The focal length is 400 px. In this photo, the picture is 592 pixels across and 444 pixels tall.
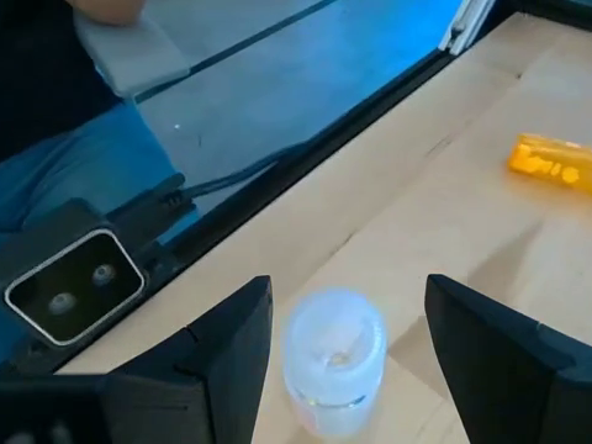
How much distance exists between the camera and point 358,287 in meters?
0.192

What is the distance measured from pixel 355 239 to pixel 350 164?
58 mm

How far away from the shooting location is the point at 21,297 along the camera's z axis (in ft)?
0.484

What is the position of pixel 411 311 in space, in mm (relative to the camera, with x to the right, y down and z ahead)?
(53, 41, 182)

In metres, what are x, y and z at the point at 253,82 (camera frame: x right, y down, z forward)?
(-0.173, -0.580, 1.668)

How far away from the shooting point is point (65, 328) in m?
0.163

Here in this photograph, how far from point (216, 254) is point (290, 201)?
52 mm

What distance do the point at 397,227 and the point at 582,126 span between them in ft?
0.523

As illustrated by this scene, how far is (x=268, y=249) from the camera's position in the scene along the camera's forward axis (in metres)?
0.211

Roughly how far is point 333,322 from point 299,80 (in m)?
1.642

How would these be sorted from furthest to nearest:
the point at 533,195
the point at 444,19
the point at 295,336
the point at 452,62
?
the point at 444,19 > the point at 452,62 > the point at 533,195 > the point at 295,336

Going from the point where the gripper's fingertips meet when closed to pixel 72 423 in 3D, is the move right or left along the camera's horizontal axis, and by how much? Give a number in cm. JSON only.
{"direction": "left", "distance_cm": 3.7}

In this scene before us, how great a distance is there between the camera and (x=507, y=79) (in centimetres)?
29.8

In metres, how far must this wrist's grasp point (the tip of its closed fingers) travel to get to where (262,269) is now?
0.101

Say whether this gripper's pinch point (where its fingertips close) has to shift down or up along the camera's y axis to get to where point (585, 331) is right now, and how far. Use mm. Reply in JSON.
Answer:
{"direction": "down", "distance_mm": 30}

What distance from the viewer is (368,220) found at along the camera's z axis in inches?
8.61

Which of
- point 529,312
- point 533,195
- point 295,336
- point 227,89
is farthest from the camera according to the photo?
point 227,89

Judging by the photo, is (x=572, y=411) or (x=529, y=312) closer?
(x=572, y=411)

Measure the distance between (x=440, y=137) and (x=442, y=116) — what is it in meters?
0.023

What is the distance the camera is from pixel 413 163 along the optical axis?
0.245 m

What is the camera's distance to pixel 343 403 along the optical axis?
0.116m

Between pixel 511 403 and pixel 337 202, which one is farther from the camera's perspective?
pixel 337 202

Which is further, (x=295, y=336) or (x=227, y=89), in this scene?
(x=227, y=89)

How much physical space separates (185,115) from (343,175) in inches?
56.22

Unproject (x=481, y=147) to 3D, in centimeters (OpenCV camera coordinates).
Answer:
(12.0, -4.8, 25.1)

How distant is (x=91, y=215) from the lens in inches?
6.41

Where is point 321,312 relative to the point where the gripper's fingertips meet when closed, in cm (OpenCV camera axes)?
(-0.9, 0.9, 1.2)
